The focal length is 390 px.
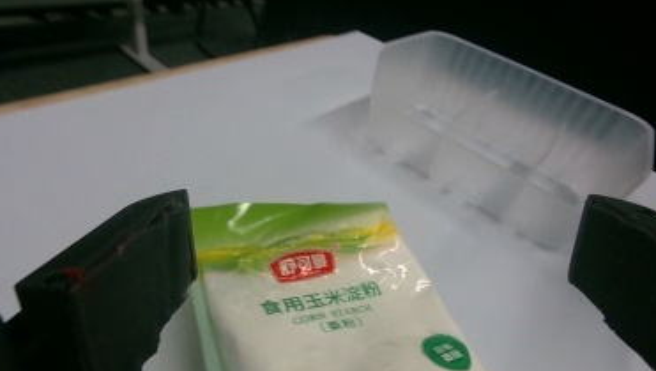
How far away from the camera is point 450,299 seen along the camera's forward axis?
0.843 ft

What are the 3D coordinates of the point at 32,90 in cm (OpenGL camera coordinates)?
(-105.5, 33.8, -142.3)

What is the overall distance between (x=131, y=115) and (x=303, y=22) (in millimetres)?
1173

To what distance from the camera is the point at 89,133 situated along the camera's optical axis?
1.051 feet

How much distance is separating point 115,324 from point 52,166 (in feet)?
0.92

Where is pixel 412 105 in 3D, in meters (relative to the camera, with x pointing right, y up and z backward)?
(0.100, 0.094, -0.448)

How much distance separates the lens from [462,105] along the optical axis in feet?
1.42

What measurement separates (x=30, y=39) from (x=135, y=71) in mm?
473

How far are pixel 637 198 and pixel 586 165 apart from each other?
9.6 centimetres

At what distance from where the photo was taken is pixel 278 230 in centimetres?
24.6

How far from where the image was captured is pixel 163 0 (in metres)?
2.20

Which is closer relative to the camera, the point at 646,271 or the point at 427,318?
the point at 646,271

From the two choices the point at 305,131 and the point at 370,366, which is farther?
the point at 305,131

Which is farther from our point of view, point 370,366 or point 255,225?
point 255,225

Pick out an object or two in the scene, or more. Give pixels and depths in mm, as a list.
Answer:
- corn starch bag [343, 325]: 193 mm

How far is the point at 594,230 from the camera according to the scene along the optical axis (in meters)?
0.08

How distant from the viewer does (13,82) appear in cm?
144.4

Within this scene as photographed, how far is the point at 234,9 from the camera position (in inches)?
98.19
